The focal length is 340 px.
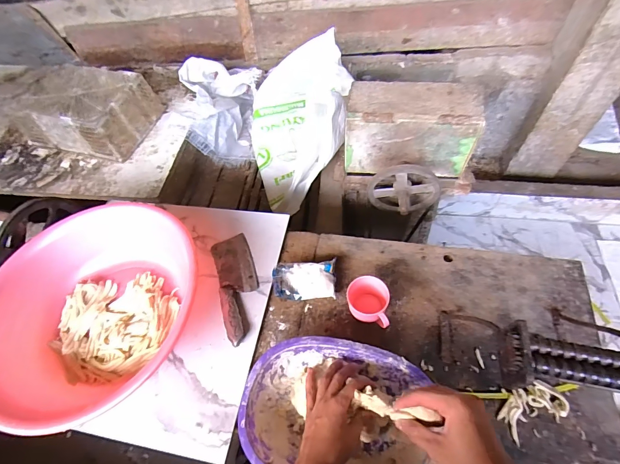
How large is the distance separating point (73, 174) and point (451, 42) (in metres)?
1.696

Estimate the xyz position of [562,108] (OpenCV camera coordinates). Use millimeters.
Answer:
(1098, -536, 1480)

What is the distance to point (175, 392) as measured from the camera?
0.615m

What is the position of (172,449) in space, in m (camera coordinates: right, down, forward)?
(-0.231, 0.364, 0.571)

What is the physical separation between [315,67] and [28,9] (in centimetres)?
130.8

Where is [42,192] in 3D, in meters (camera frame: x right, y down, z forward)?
(-1.014, -0.150, 1.292)

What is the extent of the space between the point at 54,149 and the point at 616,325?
2.488 m

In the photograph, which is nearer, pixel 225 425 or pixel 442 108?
pixel 225 425

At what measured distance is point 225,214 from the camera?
826 mm

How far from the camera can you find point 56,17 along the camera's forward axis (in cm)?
157.3

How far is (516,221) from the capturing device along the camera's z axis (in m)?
1.715

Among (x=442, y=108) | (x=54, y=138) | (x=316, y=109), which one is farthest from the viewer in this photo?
(x=54, y=138)

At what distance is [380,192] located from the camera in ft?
3.376

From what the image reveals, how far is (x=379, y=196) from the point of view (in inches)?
40.83

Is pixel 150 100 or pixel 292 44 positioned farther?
pixel 292 44

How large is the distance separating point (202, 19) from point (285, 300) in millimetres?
1453

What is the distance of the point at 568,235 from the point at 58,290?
2025 mm

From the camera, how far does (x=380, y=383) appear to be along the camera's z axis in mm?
585

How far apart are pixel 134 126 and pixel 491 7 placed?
1.524 metres

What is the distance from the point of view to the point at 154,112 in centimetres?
140.7

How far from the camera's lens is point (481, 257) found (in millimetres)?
717

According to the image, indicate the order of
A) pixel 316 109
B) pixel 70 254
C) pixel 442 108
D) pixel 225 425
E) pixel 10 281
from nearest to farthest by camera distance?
pixel 225 425 → pixel 10 281 → pixel 70 254 → pixel 442 108 → pixel 316 109

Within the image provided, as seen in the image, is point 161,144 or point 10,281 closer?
point 10,281
